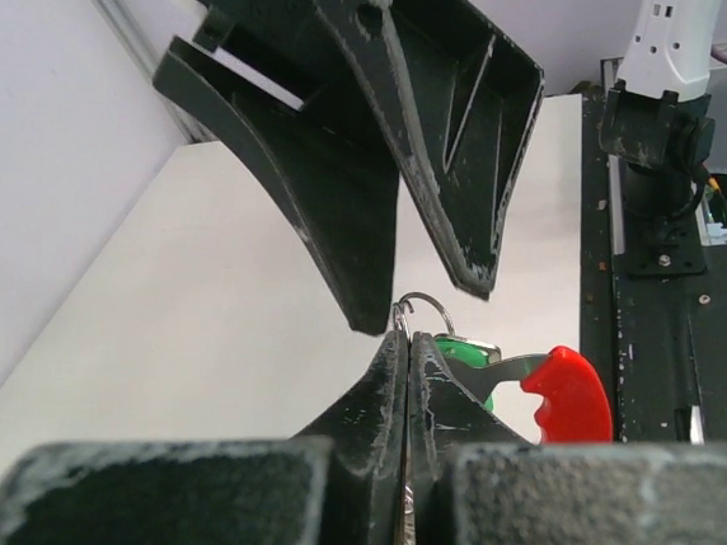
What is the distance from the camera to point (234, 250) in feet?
2.496

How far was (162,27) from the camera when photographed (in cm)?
91.6

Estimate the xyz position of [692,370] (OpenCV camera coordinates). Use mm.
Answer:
(275, 82, 431)

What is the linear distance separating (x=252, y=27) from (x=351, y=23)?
0.052 m

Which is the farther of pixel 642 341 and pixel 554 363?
pixel 642 341

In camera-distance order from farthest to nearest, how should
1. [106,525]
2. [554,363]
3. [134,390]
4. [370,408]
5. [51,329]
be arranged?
1. [51,329]
2. [134,390]
3. [554,363]
4. [370,408]
5. [106,525]

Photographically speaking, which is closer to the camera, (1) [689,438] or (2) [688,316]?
(1) [689,438]

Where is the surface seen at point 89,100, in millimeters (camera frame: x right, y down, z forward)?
(-413, -260, 870)

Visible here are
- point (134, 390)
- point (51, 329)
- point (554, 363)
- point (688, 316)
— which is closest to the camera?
point (554, 363)

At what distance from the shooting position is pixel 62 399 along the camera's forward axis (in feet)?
2.224

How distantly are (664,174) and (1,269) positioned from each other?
2.608 ft

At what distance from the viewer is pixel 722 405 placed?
402mm

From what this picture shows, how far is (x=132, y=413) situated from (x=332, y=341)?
23.7 cm

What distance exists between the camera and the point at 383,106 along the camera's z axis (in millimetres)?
151

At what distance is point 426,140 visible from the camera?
6.05 inches

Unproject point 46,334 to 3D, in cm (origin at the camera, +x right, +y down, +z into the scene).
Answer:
(-42.5, 8.4, 77.6)

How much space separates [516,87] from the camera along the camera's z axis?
17.8 centimetres

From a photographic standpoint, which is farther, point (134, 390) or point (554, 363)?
point (134, 390)

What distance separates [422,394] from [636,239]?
0.511 metres

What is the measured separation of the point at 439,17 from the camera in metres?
0.165

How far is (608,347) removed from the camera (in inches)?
18.97

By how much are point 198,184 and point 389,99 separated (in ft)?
2.658

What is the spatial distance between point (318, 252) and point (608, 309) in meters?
0.406
